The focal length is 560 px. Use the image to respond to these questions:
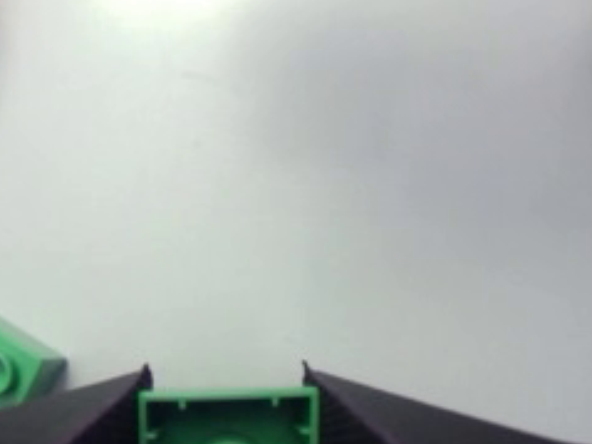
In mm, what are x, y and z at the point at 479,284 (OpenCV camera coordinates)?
(48, 16, 139)

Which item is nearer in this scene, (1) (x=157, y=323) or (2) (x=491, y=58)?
(1) (x=157, y=323)

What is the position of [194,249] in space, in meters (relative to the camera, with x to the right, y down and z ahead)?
(-0.024, 0.006, 0.131)

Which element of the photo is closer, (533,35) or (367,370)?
(367,370)

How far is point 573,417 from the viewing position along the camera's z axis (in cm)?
13.5

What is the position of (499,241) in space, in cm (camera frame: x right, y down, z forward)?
(5.4, 0.5, 14.3)

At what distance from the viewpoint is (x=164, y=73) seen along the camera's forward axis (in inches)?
5.52

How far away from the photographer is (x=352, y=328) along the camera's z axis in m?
0.132

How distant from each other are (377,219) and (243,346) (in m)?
0.045

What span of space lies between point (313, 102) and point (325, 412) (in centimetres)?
8.3

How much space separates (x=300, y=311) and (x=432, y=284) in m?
0.034

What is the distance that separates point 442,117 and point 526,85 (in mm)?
33

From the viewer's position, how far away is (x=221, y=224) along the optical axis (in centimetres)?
13.3

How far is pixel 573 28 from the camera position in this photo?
0.164 m

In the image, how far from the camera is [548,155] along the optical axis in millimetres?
151

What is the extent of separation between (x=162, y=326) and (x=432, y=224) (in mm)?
71

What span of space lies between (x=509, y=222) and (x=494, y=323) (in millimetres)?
27

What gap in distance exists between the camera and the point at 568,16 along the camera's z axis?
0.540 ft

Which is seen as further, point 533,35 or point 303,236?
point 533,35

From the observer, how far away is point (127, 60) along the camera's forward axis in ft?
0.458

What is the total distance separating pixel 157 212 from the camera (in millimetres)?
132
